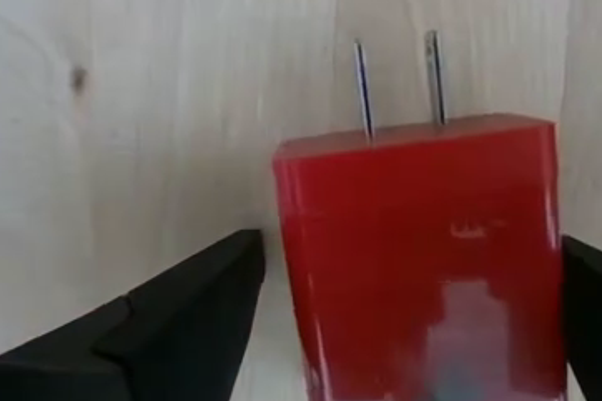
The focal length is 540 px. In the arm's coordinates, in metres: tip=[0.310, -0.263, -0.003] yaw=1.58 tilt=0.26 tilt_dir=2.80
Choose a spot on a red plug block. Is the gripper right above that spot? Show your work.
Red plug block: pixel (418, 282)
Where the gripper would land: (398, 255)
Error right in the picture: about -0.001 m
Error up in the picture: about 0.003 m
Picture right, in the arm's axes = (cos(yaw), sin(yaw)) = (cos(1.58), sin(1.58)) = (-0.009, 1.000)
Picture up, in the arm's axes = (-sin(yaw), cos(yaw)) = (-1.000, -0.009)
Move = error right * picture right + error up * picture up = -0.001 * (-0.009, 1.000) + 0.003 * (-1.000, -0.009) = (-0.003, -0.001) m
New position = tip + move = (0.310, -0.263) + (-0.003, -0.001) = (0.307, -0.264) m
Length of the move = sqrt((-0.003)^2 + (-0.001)^2) = 0.003 m
Lined up (within 0.02 m)? 0.003 < 0.02, so yes
